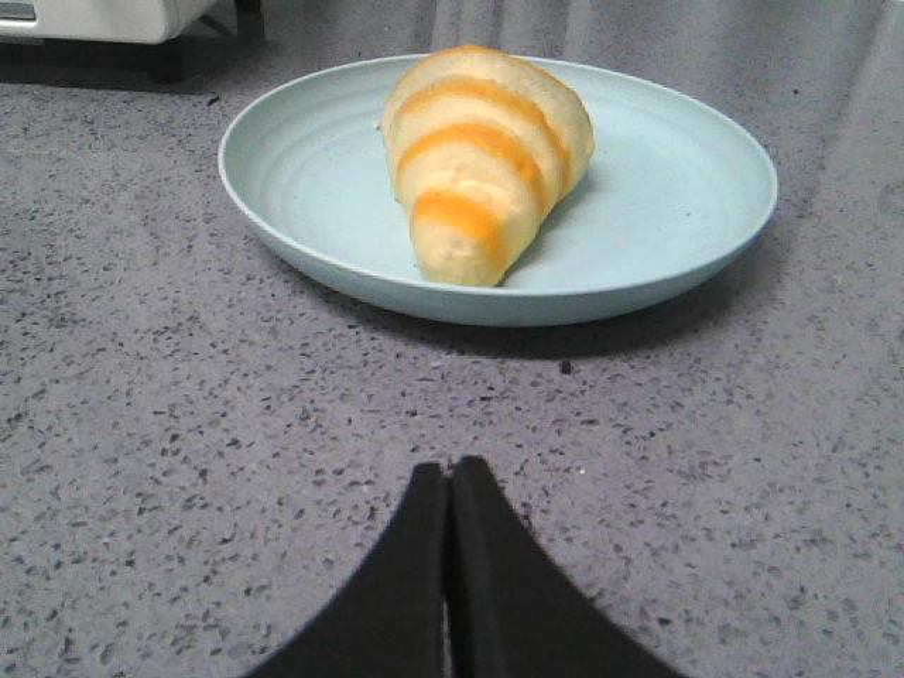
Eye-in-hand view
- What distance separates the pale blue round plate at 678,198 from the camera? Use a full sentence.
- The pale blue round plate at 678,198 sits 280 millimetres from the camera.
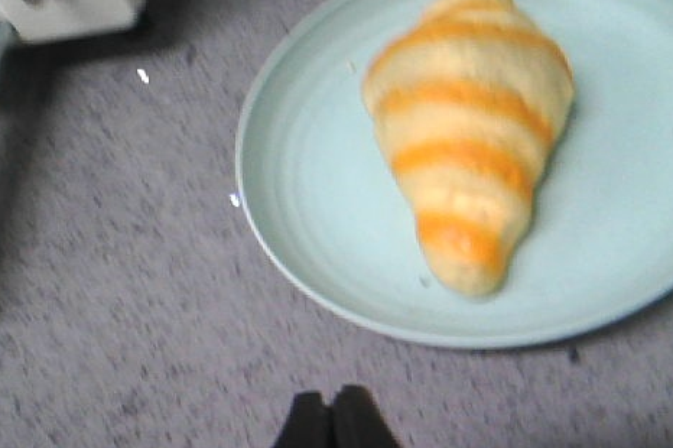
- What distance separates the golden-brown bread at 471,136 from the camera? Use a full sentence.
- The golden-brown bread at 471,136 sits 261 millimetres from the camera.
